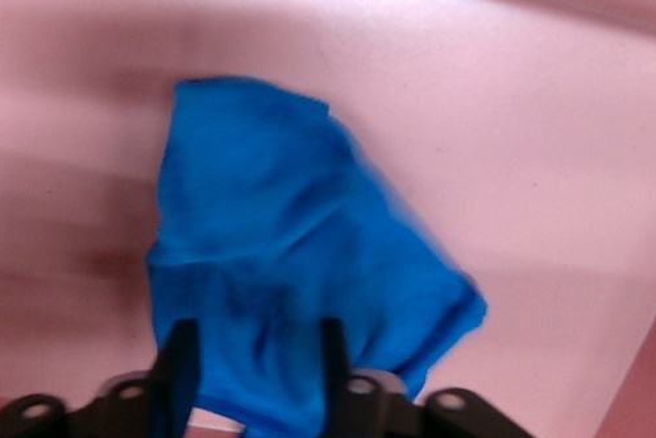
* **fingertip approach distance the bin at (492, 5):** 2.6 centimetres.
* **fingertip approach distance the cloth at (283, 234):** 0.6 centimetres.
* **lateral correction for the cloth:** Right: 0.8 centimetres.
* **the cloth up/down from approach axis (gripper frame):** Up: 3.5 centimetres.
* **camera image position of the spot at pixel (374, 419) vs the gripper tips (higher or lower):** Lower.
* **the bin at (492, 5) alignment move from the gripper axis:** Right: 8.1 centimetres / up: 11.1 centimetres.
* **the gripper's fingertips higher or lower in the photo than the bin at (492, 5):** Lower.
